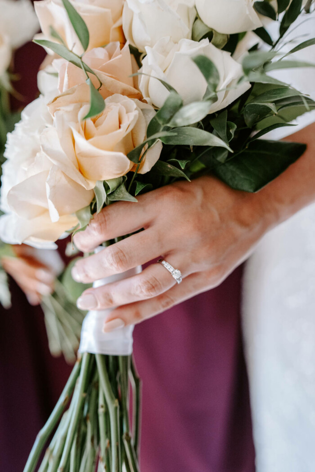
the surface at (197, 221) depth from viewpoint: 476 mm
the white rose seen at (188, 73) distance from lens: 371 mm
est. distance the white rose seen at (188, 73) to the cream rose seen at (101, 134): 82 mm
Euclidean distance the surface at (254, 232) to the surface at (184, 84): 211 mm
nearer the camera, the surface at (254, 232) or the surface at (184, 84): the surface at (184, 84)
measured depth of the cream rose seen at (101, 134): 378 mm
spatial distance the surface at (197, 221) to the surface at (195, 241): 21 mm
